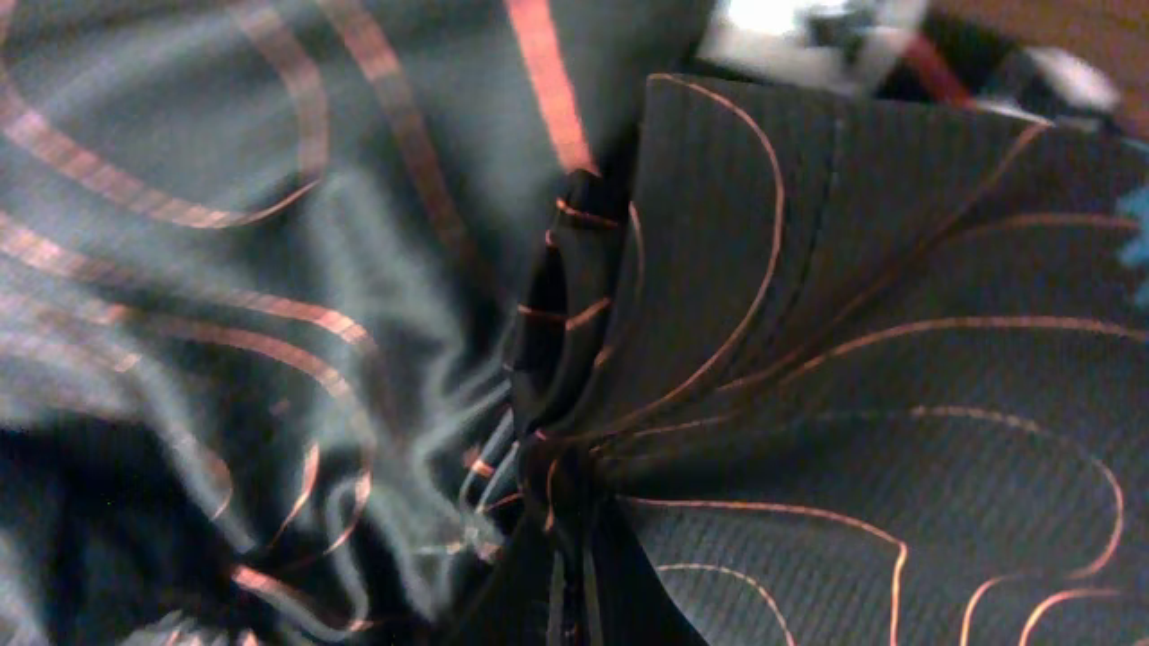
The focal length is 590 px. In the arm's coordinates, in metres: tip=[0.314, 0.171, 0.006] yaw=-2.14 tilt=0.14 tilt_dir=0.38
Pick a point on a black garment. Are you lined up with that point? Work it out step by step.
Black garment: at (744, 467)
Going straight down, the gripper lands at: (574, 498)
Gap right in the image ≈ 0.028 m
Gap up in the image ≈ 0.008 m
Image right, in the arm's axes = (cos(yaw), sin(yaw)) = (cos(-2.14), sin(-2.14)) = (-0.539, -0.842)
Image up, in the arm's axes = (-sin(yaw), cos(yaw)) = (0.842, -0.539)
Move = gap right · image right + gap up · image up = 0.028 · (-0.539, -0.842) + 0.008 · (0.842, -0.539) = (-0.008, -0.028) m
Goal = tip + move = (0.314, 0.171) + (-0.008, -0.028) = (0.306, 0.143) m
Length of the move = √((-0.008)² + (-0.028)²) = 0.029 m
Lined up (within 0.02 m)? 0.029 ≥ 0.02, so no
